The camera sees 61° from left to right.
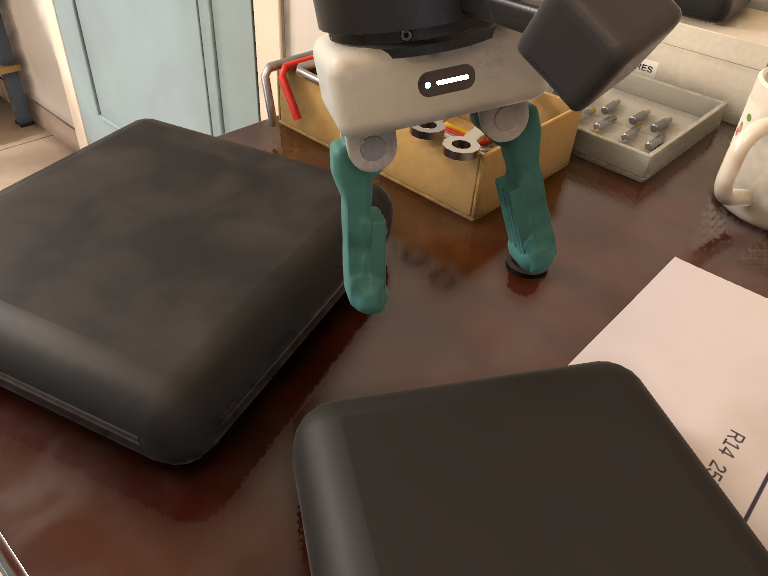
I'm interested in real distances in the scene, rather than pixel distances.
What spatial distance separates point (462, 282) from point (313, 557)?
19.7 centimetres

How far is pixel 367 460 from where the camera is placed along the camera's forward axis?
0.733 ft

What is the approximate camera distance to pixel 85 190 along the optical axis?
0.34 metres

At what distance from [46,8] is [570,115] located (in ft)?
5.62

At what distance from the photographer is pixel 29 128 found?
209.9 cm

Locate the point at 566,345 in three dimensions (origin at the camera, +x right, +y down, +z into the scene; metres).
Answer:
(0.094, 0.030, 0.334)

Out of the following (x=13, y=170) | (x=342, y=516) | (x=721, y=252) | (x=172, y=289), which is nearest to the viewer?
(x=342, y=516)

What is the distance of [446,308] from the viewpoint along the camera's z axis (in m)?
0.35

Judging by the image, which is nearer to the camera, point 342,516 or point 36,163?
point 342,516

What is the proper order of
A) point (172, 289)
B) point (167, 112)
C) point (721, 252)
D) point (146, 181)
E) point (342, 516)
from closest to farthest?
point (342, 516), point (172, 289), point (146, 181), point (721, 252), point (167, 112)

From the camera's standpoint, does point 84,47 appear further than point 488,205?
Yes

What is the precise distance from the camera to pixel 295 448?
0.24 metres

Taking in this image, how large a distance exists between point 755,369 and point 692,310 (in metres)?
0.05

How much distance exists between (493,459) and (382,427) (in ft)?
0.13

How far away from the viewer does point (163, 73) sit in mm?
1412

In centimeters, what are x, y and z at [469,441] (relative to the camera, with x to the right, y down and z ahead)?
(3.1, 5.5, 23.2)

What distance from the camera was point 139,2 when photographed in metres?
1.35

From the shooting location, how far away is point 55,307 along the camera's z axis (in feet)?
0.88

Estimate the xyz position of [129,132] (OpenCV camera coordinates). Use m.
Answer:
(-0.155, -0.095, 0.394)

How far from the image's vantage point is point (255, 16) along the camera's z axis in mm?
1119

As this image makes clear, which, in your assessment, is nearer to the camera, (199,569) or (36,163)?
(199,569)

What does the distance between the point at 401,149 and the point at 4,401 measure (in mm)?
275

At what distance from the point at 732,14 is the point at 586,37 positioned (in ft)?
1.77
